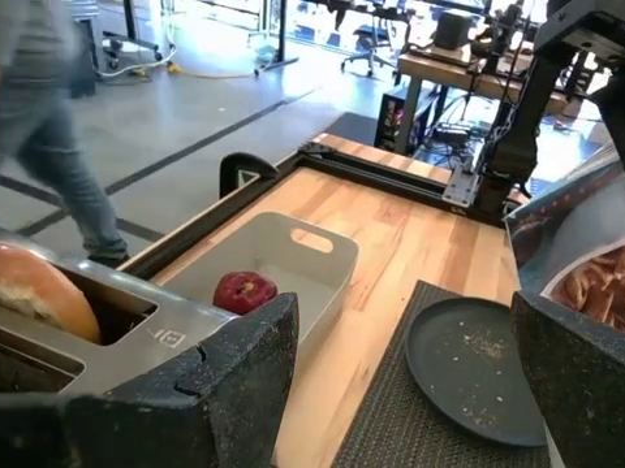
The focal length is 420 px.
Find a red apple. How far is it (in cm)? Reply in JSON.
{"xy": [244, 289], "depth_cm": 40.8}
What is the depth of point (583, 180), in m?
0.311
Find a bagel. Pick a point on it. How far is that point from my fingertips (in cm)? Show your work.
Where the fingertips would meet: pixel (406, 311), depth ≈ 11.0 cm
Bagel: pixel (18, 287), depth ≈ 20.7 cm
Ahead = object depth − fingertip depth = 20.7 − 11.0 = 9.7 cm
Right of the fingertips ≈ -18.4 cm
Down from the fingertips ≈ 0.6 cm
Distance = √(ahead² + right² + down²) = √(9.7² + (-18.4)² + 0.6²) = 20.8 cm
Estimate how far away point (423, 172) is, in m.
0.893
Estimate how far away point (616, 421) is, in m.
0.068
